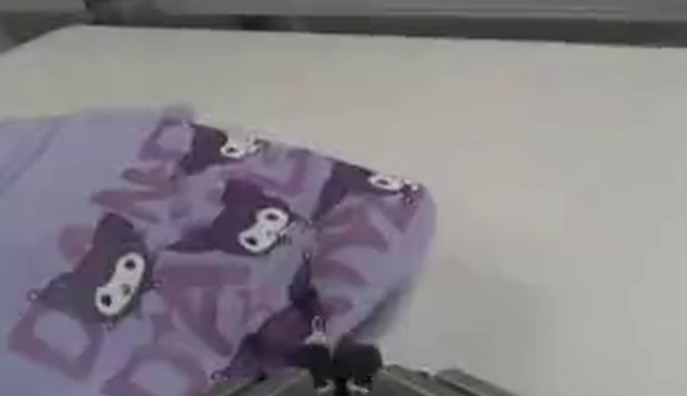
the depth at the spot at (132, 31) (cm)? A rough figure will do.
Approximately 69 cm
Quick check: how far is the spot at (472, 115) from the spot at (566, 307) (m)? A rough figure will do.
Approximately 0.19 m
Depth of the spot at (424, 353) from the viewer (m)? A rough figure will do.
Approximately 0.25 m
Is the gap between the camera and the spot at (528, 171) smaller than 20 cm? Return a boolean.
False
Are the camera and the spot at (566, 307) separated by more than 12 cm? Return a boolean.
True
